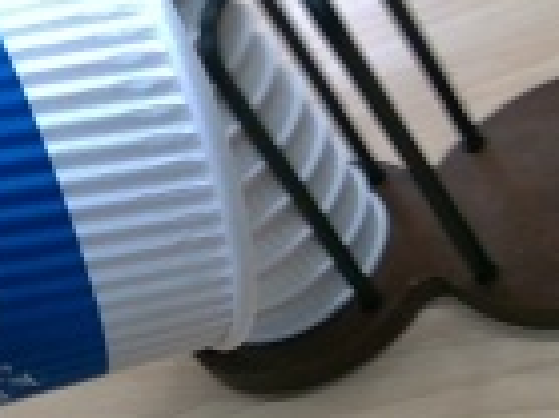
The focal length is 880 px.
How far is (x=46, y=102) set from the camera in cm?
10.9

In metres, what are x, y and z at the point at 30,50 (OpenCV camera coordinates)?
(-0.032, -0.021, 0.110)

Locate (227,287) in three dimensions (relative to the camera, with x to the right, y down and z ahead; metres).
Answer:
(-0.008, 0.011, 0.125)

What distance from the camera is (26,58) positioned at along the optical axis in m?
0.11

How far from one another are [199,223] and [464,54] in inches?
12.16

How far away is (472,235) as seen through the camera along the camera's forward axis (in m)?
0.28

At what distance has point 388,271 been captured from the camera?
314 millimetres

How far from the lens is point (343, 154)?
0.31 metres

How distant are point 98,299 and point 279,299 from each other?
190 millimetres

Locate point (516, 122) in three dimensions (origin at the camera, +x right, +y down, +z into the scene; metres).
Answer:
(0.081, -0.031, 0.337)

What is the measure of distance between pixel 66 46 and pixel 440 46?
32.9 cm

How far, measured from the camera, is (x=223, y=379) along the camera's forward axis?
12.90 inches

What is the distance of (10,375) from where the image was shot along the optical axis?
0.12m

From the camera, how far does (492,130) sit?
0.34 meters

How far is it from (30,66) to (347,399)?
0.21 metres

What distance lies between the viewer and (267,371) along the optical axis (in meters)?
0.31
